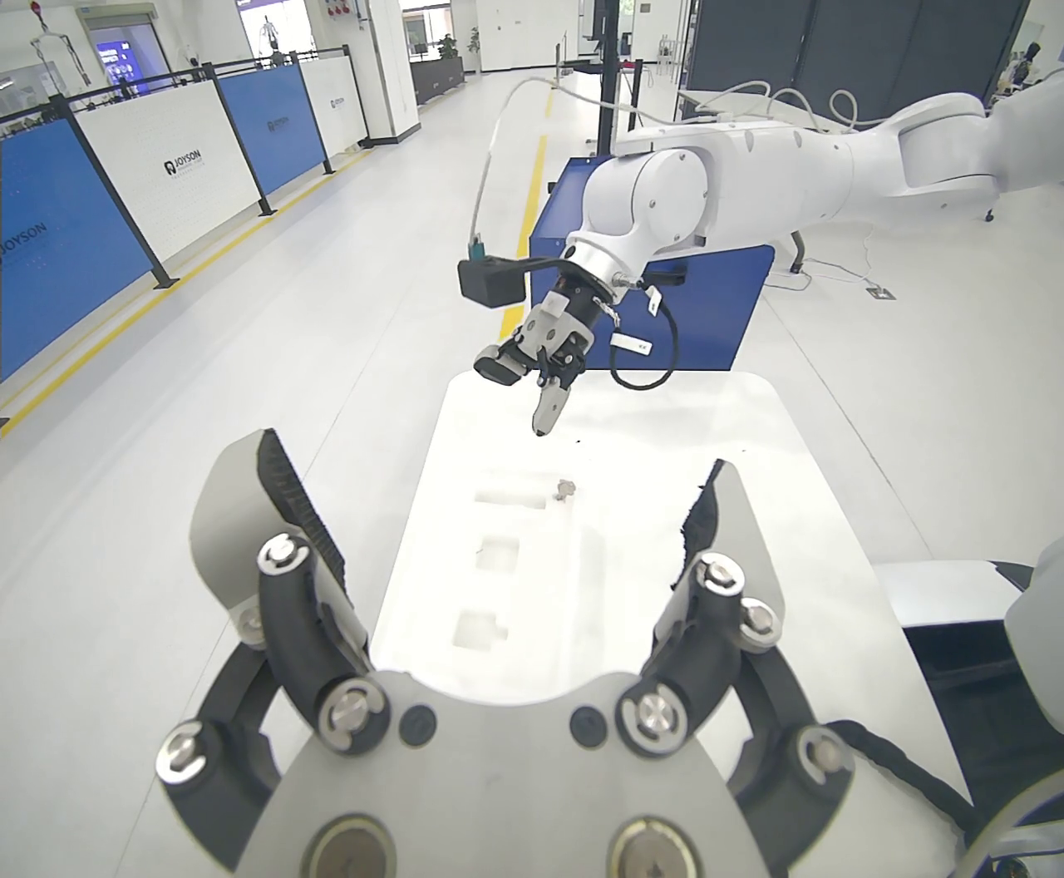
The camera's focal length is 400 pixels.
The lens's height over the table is 46.5 cm.
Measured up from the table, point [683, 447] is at 0.0 cm.
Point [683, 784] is 39.3 cm above the table.
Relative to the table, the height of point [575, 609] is 3.4 cm.
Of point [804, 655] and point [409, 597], point [409, 597] is higher.
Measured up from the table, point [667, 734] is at 39.3 cm.
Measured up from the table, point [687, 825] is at 39.4 cm.
